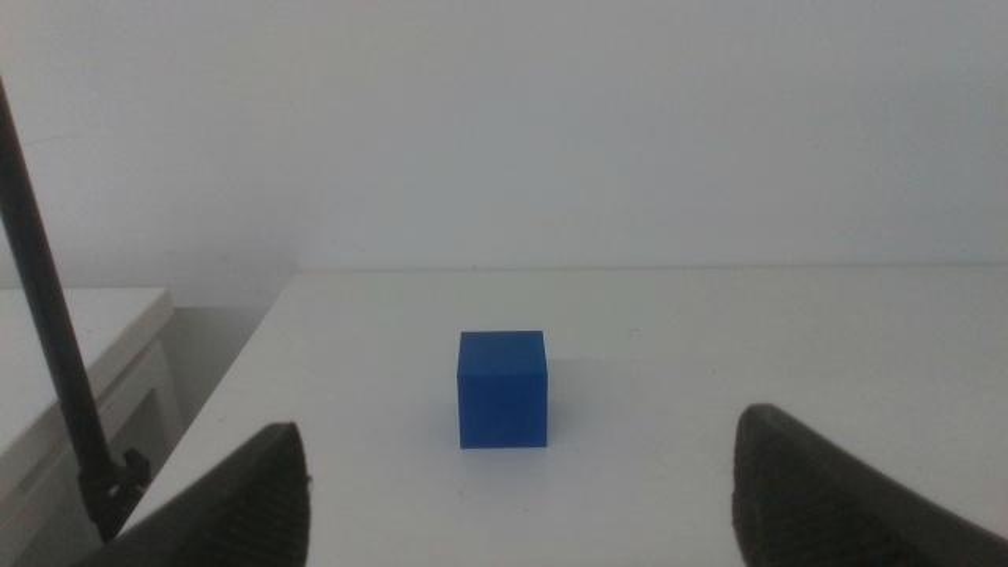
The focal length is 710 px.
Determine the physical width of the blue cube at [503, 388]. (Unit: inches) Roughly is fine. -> Something like 2 inches.
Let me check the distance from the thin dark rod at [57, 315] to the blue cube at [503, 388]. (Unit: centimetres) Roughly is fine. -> About 27 centimetres.
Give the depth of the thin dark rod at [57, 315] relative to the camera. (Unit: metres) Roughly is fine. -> About 0.43 metres.
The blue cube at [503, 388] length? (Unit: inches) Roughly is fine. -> Around 3 inches long.
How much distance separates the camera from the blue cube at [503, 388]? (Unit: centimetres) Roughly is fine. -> The blue cube at [503, 388] sits about 40 centimetres away.
